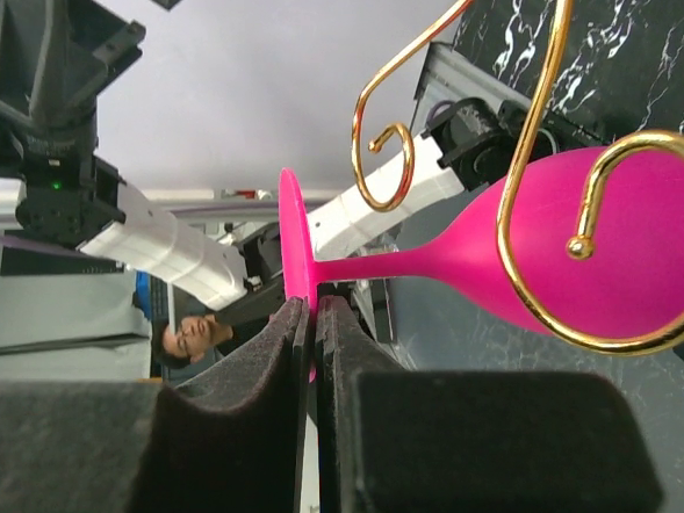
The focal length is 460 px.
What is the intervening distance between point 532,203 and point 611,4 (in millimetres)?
412

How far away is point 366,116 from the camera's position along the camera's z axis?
77.3 cm

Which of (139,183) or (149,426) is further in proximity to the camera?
(139,183)

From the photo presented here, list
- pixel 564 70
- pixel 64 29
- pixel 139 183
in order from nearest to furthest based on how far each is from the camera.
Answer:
1. pixel 64 29
2. pixel 564 70
3. pixel 139 183

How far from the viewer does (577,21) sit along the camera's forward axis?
0.48 metres

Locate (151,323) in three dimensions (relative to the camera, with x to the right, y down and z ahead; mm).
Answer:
(-1228, 431, 2931)

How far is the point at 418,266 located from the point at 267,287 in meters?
0.36

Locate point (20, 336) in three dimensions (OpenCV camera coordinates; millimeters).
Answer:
(-2059, 510, 2882)

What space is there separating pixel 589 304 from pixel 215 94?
63.6cm

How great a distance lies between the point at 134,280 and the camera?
3408mm

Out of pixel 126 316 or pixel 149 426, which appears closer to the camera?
pixel 149 426

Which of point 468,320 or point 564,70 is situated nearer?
point 564,70

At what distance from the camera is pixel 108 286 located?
332.1 centimetres

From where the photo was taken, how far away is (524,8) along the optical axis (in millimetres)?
548

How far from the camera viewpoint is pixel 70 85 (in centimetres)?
23.8

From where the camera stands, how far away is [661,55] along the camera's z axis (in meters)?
0.40

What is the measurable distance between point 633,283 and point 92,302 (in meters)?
3.58

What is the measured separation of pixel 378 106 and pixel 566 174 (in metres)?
0.64

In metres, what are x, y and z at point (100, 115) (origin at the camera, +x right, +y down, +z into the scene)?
(-0.341, -0.199, 0.636)

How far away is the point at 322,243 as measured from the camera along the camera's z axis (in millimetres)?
505

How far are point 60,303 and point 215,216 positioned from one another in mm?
2951

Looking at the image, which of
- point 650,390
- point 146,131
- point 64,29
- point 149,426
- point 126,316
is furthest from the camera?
point 126,316

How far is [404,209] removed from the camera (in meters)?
0.50
